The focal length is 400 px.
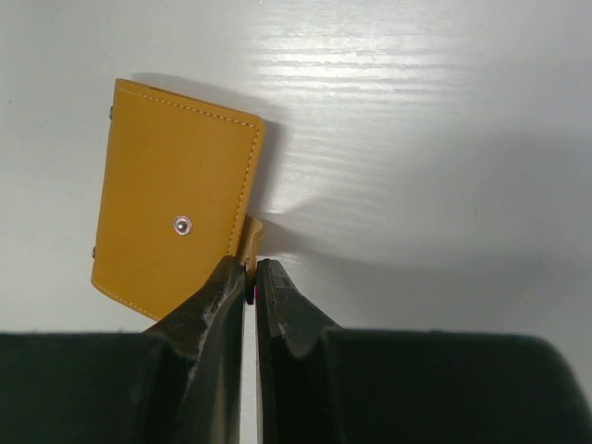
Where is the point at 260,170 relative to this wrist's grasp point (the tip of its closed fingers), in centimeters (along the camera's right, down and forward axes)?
(0.1, -4.0, 2.7)

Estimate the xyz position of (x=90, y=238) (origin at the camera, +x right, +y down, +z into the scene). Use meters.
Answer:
(-0.115, 0.009, 0.213)

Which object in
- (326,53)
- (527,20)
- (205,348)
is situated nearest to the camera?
(205,348)

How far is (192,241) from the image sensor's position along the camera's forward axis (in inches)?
6.74

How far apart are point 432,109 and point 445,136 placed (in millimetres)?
11

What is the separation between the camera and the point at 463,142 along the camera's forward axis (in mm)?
150

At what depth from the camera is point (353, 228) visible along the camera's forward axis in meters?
0.168

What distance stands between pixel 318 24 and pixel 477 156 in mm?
78

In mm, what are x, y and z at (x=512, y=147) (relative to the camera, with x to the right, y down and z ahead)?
(75, -26, 146)

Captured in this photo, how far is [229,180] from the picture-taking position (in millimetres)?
162

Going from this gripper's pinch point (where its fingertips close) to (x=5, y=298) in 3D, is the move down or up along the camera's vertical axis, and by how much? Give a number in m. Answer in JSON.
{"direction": "down", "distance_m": 0.033}

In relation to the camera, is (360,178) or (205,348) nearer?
(205,348)

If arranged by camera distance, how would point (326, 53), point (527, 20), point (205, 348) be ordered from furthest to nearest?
1. point (326, 53)
2. point (527, 20)
3. point (205, 348)

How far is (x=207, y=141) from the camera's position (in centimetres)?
16.2

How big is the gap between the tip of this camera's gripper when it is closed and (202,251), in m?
0.033

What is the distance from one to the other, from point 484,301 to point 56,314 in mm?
234

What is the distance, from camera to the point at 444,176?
15.4cm

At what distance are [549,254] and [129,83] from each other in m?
0.178

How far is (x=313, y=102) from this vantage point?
0.163 m

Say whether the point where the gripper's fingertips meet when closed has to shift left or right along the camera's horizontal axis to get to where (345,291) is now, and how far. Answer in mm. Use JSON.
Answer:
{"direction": "right", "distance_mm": 38}

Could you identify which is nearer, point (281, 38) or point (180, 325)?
point (180, 325)

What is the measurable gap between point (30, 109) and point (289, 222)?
0.162 metres

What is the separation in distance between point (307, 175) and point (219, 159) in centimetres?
3.7

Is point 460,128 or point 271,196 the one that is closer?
point 460,128

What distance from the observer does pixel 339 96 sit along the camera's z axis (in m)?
0.159

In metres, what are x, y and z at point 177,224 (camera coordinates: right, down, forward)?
(-0.052, 0.001, 0.171)

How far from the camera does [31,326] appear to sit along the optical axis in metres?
0.243
